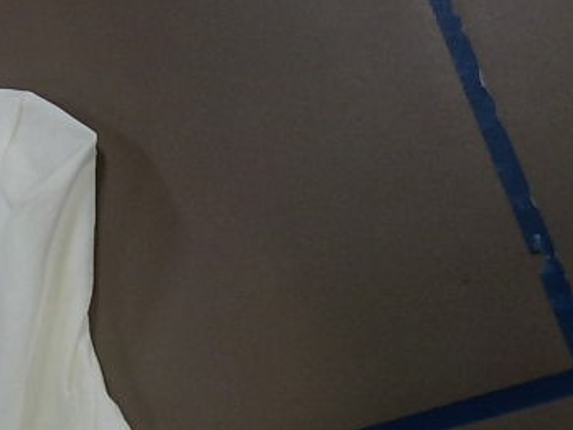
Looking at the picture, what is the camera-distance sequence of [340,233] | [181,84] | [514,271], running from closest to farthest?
[514,271] → [340,233] → [181,84]

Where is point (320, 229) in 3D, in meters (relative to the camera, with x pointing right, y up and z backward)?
(0.016, -0.007, -0.367)

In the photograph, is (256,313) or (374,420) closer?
(374,420)

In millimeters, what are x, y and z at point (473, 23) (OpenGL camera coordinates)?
(87, 90, -367)

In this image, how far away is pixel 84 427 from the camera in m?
0.377

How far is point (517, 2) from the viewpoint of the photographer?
1.192ft

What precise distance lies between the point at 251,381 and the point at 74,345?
96 millimetres

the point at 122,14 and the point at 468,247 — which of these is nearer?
the point at 468,247

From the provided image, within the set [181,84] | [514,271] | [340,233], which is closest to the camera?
[514,271]

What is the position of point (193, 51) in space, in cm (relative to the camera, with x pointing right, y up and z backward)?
(-5.0, 8.7, -40.4)

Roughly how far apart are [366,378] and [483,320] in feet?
0.186

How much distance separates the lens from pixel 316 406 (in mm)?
351

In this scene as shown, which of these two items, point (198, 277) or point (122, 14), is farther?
point (122, 14)

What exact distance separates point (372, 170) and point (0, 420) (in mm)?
229

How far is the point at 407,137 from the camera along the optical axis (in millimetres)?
365

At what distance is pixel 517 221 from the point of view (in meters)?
0.345

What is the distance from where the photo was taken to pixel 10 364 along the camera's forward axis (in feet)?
1.276

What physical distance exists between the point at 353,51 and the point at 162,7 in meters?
0.112

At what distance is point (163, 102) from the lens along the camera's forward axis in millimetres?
404

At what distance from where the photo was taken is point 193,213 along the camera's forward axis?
387mm

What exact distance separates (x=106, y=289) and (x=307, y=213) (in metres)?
0.114

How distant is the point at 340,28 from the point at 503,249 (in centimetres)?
13.4

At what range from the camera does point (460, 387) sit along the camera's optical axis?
0.337m
